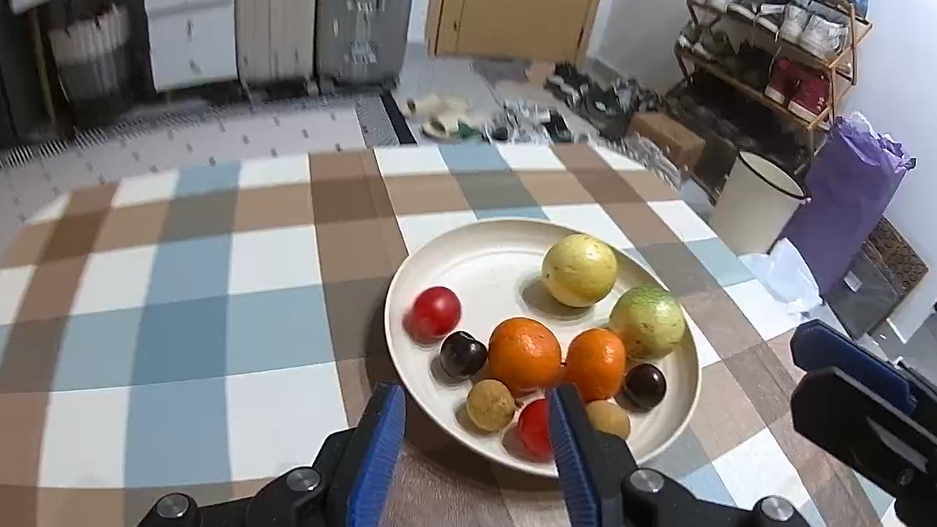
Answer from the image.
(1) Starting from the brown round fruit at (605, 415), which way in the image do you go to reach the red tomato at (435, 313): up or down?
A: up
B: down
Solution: A
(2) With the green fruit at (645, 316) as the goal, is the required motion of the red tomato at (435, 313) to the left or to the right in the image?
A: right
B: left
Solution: A
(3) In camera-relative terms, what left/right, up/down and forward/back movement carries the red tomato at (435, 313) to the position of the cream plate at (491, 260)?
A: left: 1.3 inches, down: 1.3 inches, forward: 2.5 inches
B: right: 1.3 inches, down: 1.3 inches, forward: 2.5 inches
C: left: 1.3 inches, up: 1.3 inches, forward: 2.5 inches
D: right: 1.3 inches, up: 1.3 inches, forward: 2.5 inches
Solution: D
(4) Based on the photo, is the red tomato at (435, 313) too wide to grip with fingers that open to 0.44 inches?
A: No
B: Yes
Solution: B
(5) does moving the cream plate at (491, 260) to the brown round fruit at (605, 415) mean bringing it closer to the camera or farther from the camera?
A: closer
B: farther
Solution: A
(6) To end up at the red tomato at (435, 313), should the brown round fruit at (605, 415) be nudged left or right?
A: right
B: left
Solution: B
